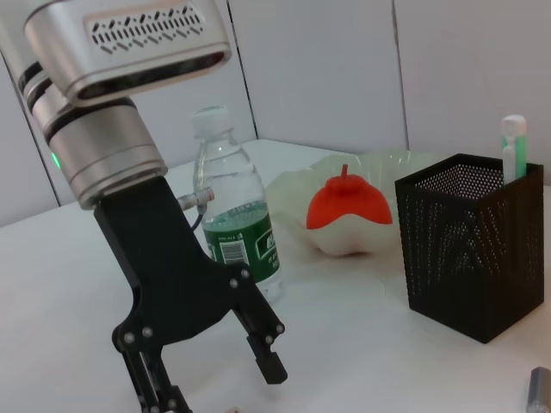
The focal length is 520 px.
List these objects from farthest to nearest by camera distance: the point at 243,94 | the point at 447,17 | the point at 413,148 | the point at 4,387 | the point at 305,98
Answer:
the point at 243,94, the point at 305,98, the point at 413,148, the point at 447,17, the point at 4,387

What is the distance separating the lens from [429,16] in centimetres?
66.1

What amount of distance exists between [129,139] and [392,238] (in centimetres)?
28.7

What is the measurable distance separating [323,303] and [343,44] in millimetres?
482

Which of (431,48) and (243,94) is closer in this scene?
(431,48)

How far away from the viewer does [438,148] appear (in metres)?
0.72

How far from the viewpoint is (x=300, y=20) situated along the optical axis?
0.85 m

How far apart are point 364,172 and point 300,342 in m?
0.29

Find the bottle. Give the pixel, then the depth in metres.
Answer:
(232,225), 0.432 metres

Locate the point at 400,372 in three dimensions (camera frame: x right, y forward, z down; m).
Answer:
(0.080, 0.353, 0.111)

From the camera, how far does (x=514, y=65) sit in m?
0.59

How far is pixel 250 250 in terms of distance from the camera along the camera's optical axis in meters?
0.44

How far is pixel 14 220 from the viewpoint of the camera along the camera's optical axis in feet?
2.86

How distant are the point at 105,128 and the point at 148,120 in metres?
0.71

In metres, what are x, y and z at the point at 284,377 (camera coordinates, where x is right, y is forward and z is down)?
(0.002, 0.339, 0.110)

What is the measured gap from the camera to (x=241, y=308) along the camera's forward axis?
0.30m

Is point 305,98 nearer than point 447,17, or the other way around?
point 447,17

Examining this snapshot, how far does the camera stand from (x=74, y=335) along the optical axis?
0.48 metres
